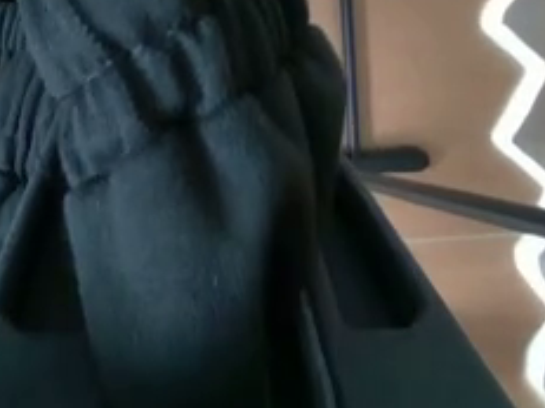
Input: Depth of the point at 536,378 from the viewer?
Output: About 136.4 cm
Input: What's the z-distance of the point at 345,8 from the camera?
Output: About 121.7 cm
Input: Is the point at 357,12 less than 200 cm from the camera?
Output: Yes
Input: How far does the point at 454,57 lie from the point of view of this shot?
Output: About 125.7 cm
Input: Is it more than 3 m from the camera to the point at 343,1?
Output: No
